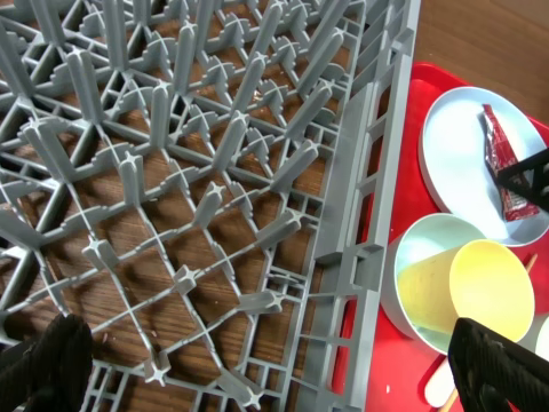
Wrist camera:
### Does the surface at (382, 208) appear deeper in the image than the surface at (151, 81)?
no

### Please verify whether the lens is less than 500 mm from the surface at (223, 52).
yes

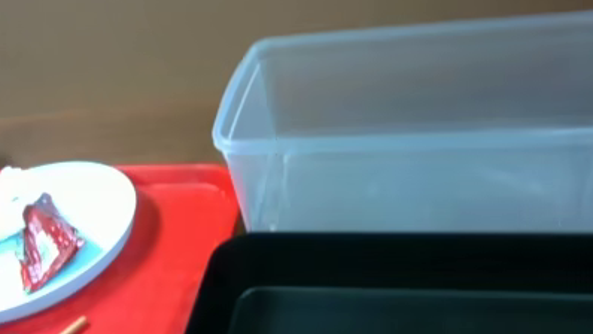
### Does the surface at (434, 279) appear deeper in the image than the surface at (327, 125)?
no

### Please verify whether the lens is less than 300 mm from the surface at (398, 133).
no

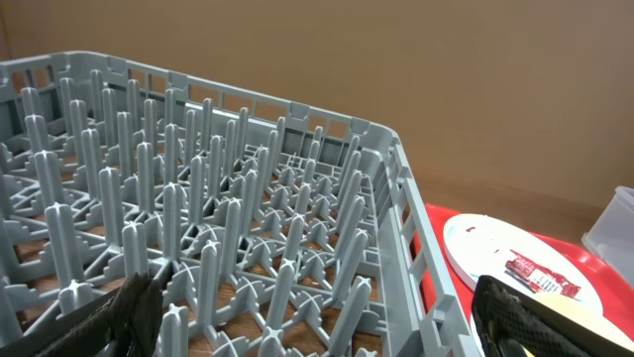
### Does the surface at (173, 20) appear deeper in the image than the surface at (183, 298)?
yes

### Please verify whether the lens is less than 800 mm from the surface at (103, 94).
yes

